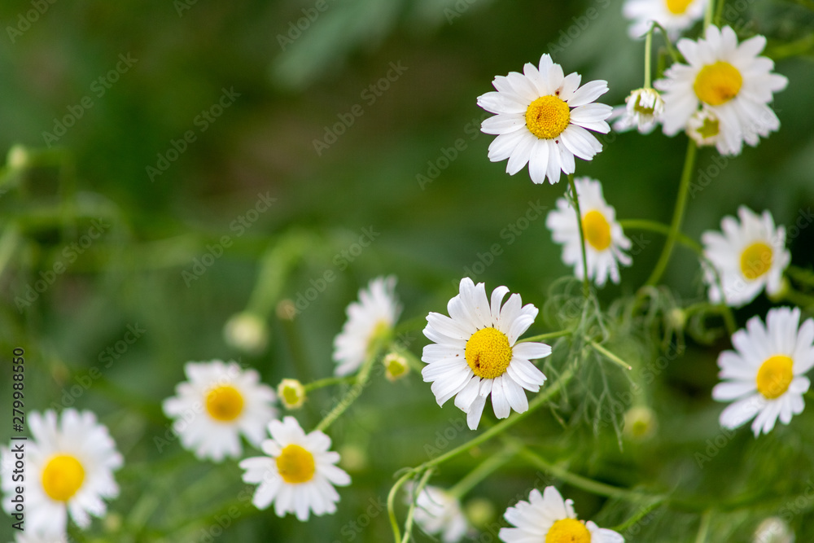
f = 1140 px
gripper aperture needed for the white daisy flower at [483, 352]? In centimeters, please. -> 2.1 centimetres
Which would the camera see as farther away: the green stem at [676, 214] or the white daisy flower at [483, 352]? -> the green stem
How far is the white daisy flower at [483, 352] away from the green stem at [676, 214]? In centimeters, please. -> 5.4 centimetres
